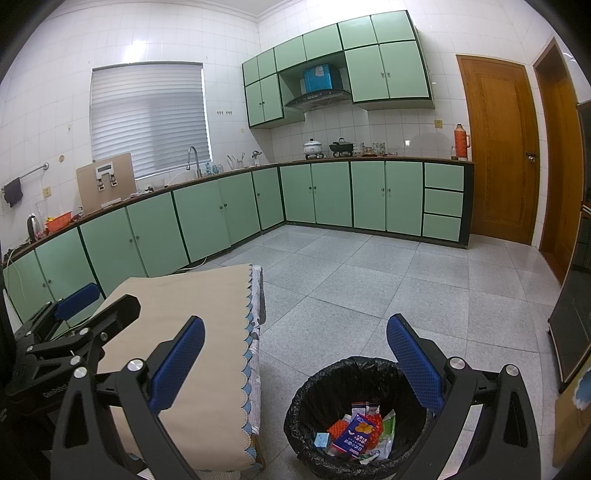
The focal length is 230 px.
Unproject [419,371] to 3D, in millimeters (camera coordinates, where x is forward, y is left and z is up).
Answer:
(84, -57, -56)

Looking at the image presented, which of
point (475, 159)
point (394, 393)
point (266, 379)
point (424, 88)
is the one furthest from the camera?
point (475, 159)

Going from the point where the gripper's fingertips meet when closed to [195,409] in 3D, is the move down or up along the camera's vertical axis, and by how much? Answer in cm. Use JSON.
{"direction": "down", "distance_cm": 20.1}

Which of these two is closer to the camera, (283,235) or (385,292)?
(385,292)

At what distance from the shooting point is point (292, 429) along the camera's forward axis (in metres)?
0.381

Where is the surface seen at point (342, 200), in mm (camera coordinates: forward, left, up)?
(2265, -482, 524)

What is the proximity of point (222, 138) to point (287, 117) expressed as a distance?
2.787 feet

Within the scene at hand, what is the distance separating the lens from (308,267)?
5.752ft

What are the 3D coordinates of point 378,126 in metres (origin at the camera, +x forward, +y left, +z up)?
(2.178, -0.940, 1.424)

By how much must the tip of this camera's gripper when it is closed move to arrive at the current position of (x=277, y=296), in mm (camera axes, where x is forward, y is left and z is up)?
(1314, 118, -251)

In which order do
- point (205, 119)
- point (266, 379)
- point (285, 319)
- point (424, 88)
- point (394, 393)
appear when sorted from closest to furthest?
point (394, 393)
point (266, 379)
point (285, 319)
point (424, 88)
point (205, 119)

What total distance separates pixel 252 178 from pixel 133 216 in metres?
1.311

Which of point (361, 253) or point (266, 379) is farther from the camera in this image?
point (361, 253)

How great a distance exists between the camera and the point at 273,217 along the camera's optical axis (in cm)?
269.3

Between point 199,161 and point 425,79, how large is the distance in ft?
8.278

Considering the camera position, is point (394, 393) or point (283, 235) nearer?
point (394, 393)

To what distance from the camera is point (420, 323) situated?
1007mm

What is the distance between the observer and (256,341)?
38.9cm

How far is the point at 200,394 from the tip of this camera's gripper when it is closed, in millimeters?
284

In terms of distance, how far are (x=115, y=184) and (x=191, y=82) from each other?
1.578 m

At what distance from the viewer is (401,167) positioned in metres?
1.757

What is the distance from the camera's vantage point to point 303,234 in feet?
8.085

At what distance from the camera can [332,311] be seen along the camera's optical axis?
4.011ft

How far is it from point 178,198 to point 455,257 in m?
2.383

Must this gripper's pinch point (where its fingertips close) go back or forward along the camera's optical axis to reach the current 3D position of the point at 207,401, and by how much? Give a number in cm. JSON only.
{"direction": "forward", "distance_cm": 14.1}

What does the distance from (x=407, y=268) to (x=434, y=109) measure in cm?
175.9

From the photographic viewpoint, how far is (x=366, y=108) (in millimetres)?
2002
